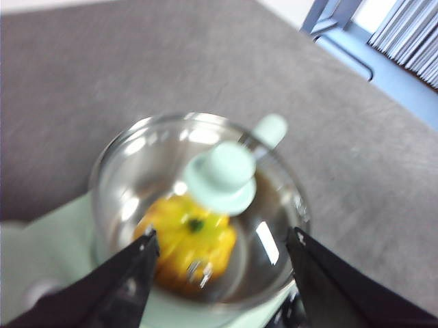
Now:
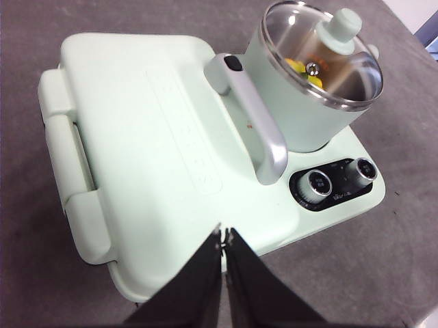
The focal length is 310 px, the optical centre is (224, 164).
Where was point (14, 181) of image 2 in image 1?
out of view
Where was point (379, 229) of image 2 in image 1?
out of view
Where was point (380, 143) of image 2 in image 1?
[318, 204]
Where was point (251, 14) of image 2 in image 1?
[115, 86]
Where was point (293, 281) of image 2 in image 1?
out of view
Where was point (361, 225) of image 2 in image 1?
out of view
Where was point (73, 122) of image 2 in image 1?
out of view
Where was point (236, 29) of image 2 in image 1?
[98, 117]
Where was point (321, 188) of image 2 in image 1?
out of view
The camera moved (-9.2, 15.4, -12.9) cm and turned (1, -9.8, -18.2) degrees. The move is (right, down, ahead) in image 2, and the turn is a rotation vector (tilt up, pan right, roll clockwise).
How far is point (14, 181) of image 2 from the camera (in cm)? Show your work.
Same point in image 1: out of view, so can't triangulate
Depth by eye: about 29.9 cm
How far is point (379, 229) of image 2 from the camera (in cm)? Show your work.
Same point in image 1: out of view, so can't triangulate
Depth by eye: about 44.4 cm
